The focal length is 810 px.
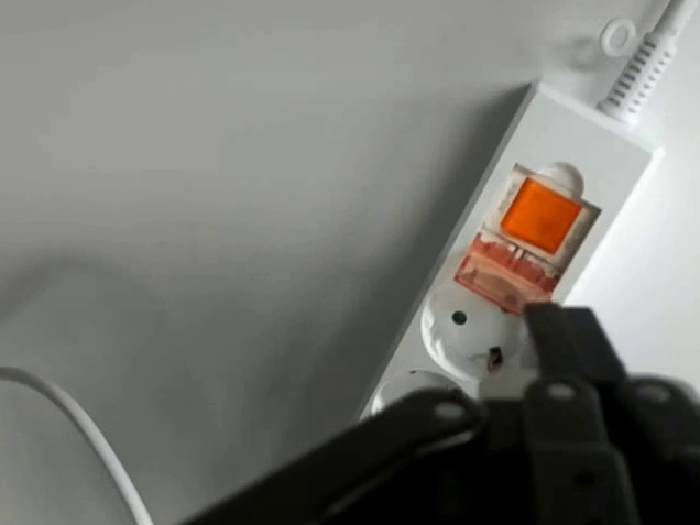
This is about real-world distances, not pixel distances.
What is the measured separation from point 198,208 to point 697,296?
0.672 ft

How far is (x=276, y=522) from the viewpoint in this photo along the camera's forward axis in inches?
3.78

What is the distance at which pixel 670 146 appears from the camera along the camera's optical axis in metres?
0.289

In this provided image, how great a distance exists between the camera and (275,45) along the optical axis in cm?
32.0

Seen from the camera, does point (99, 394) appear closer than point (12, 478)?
Yes

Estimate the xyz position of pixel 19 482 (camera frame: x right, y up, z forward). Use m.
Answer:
(-0.160, -0.108, 0.409)

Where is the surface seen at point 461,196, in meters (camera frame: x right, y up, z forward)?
(0.044, 0.026, 0.316)

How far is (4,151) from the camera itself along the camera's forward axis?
1.190ft

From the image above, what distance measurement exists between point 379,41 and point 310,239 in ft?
0.277

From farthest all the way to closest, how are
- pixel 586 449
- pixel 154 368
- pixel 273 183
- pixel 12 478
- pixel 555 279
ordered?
pixel 12 478, pixel 154 368, pixel 273 183, pixel 555 279, pixel 586 449

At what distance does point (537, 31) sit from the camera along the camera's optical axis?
11.50 inches

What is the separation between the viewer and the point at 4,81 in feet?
1.161

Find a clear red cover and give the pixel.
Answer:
(507, 276)

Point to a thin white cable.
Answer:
[6, 373]

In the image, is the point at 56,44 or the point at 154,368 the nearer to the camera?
the point at 56,44

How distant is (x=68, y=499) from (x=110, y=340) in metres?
0.089

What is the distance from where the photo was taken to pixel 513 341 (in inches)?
11.71

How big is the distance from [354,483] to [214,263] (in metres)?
0.257

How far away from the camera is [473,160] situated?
0.311m

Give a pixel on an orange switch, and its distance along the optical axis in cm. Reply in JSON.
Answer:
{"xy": [543, 216], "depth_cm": 27.8}
